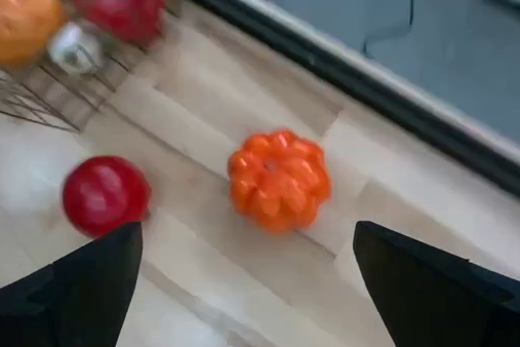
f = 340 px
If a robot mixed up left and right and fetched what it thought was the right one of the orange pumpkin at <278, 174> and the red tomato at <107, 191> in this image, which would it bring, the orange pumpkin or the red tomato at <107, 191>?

The red tomato

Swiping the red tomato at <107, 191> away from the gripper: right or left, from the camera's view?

Left

